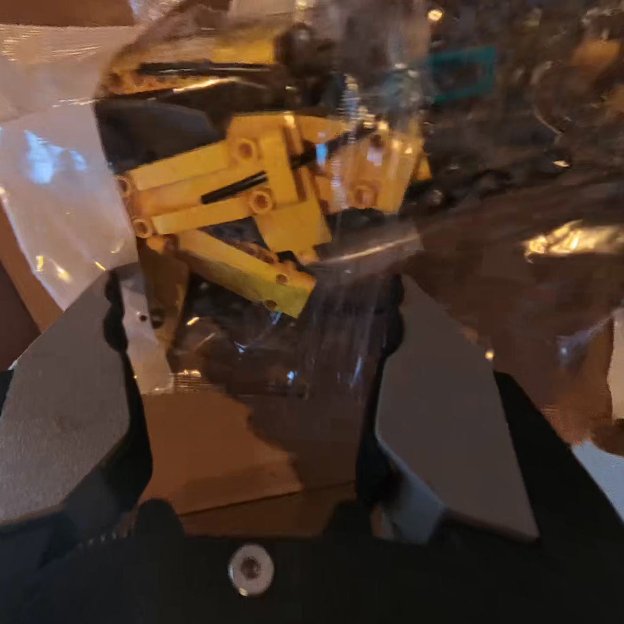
how far apart the spot at pixel (38, 171) and the spot at pixel (154, 369)
[a] 4.5 centimetres
[b] 2.6 centimetres
[c] 8.0 centimetres
Answer:
c
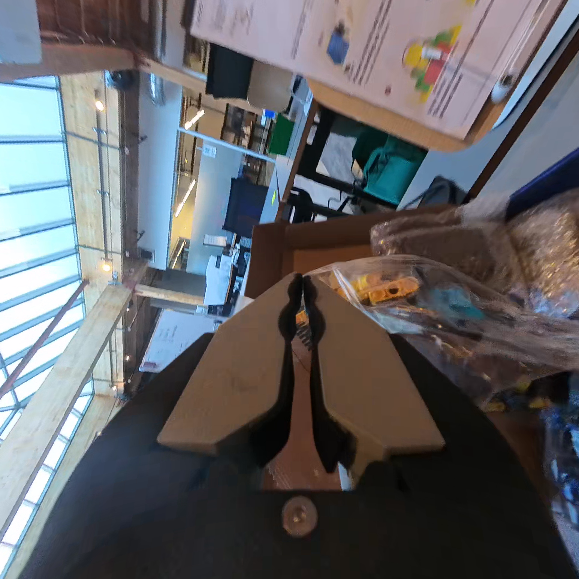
how far apart the spot at pixel (319, 247) and the spot at pixel (325, 318)
[a] 114.3 centimetres
[b] 29.4 centimetres
[c] 72.7 centimetres
[d] 46.3 centimetres
Answer:
b
